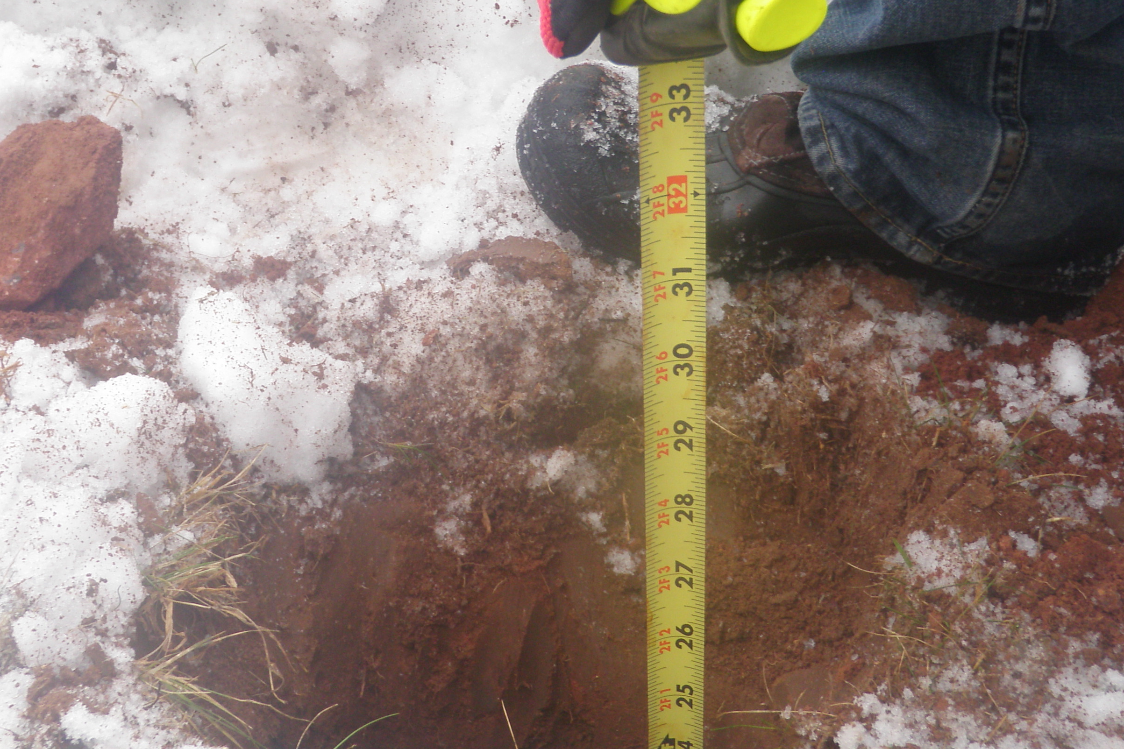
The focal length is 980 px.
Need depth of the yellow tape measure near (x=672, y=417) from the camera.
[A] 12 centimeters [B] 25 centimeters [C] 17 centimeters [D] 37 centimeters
[D] 37 centimeters
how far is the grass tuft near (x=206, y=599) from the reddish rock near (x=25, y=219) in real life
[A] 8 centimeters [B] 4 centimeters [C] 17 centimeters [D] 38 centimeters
[C] 17 centimeters
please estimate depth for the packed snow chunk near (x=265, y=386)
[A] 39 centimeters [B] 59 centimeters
[A] 39 centimeters
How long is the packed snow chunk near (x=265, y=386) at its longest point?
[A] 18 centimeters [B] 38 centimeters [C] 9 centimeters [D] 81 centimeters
[C] 9 centimeters
